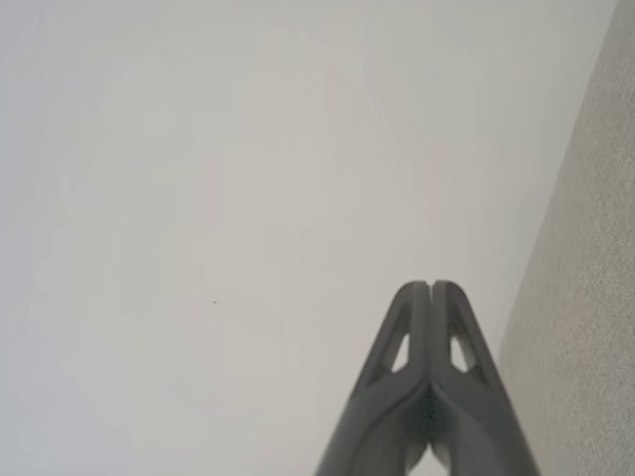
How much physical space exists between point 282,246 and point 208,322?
13.2 centimetres

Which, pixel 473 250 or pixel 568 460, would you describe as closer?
pixel 568 460

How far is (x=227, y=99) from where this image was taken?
1.777ft

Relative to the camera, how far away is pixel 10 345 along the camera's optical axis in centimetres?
70.8

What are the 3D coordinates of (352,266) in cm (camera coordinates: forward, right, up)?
(59.7, 3.7, -3.0)

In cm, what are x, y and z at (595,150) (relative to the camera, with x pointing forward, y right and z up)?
(31.3, 16.4, 5.2)

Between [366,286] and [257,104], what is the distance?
0.217 metres

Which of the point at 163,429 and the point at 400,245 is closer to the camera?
the point at 400,245

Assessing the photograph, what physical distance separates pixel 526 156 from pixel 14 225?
518 mm

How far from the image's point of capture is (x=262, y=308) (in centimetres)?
63.7

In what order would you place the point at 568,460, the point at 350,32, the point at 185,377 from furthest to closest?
the point at 185,377 > the point at 350,32 > the point at 568,460

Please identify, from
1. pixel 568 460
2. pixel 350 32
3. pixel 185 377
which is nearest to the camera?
pixel 568 460

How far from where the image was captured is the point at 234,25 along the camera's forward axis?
1.685 ft

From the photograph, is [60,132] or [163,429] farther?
[163,429]

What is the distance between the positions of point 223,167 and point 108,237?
15.6 centimetres

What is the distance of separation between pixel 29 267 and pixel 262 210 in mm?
261

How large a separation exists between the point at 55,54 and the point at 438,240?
0.391 metres

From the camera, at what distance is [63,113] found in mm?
563

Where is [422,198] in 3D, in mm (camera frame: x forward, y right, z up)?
(551, 103, 38)

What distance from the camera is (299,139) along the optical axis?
544 mm

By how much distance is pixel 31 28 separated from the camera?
52.2 cm

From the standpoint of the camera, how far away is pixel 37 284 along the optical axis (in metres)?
0.664

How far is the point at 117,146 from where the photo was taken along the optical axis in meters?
0.580
